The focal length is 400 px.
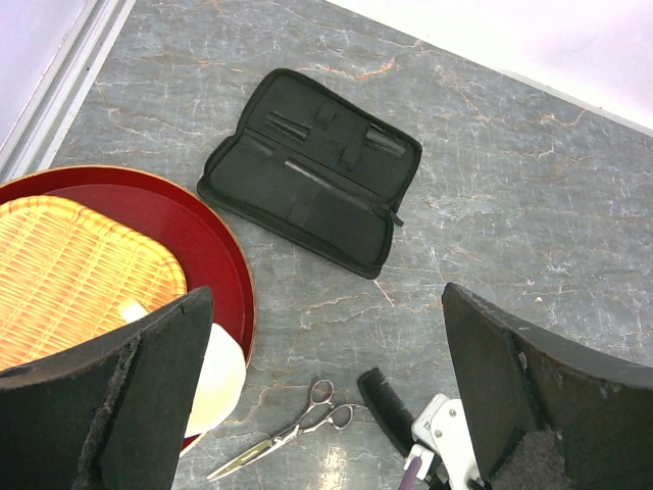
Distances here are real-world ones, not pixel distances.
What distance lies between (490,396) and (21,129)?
511 mm

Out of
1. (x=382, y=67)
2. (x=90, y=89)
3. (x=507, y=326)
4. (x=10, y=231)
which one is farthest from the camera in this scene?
(x=382, y=67)

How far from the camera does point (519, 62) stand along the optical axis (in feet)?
2.06

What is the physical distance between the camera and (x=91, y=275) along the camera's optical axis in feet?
1.24

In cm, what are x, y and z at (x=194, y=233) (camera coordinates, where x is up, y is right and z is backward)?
(1.4, -14.7, -42.6)

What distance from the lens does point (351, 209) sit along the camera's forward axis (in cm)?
47.5

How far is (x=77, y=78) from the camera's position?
0.45 m

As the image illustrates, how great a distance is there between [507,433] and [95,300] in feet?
1.27

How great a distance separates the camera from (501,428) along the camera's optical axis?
3.90 inches

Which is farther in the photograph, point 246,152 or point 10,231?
point 246,152

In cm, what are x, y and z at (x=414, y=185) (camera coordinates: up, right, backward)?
(8.0, 10.8, -52.5)

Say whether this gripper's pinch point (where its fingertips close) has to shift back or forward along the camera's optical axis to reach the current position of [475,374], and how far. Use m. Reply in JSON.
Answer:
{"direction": "back", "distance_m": 0.033}

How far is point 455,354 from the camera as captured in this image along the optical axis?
0.442 ft

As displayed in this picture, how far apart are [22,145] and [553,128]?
710 millimetres

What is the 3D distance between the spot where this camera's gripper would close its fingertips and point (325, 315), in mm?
302

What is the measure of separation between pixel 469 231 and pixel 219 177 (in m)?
0.32

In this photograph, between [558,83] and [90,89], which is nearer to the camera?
[90,89]

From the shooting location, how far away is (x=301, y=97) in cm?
50.2

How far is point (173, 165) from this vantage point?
448 millimetres

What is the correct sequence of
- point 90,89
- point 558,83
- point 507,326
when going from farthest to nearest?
point 558,83 > point 90,89 > point 507,326

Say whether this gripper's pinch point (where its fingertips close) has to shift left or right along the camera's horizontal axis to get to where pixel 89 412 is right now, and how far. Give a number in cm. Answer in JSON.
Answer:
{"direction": "left", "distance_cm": 4.4}

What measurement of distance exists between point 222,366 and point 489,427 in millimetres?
229

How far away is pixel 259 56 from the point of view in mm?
519

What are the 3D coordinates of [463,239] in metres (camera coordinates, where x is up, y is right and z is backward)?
(0.009, 0.171, -0.522)

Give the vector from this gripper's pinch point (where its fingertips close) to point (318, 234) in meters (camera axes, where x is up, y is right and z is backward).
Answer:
(0.032, -0.013, -0.287)

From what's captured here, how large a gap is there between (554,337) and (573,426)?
3.0 centimetres
